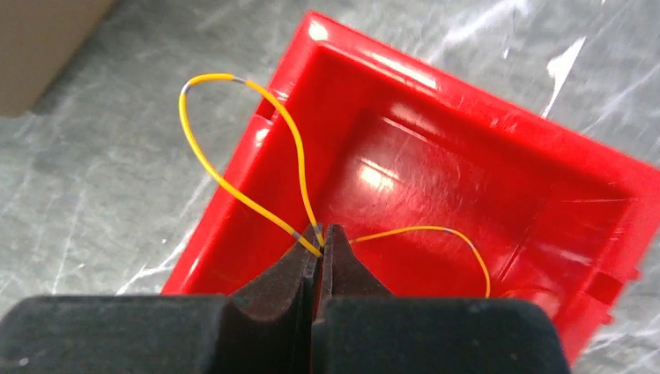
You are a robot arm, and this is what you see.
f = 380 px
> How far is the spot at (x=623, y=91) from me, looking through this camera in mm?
168
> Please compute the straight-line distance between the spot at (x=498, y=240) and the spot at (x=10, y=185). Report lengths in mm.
306
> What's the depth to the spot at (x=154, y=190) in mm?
230
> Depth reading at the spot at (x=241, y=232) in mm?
142
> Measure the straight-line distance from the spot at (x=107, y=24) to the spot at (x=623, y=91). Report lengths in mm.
291
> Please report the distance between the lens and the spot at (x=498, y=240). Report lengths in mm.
177
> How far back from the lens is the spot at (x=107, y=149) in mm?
240
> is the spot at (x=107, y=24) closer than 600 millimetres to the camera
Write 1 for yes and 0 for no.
1
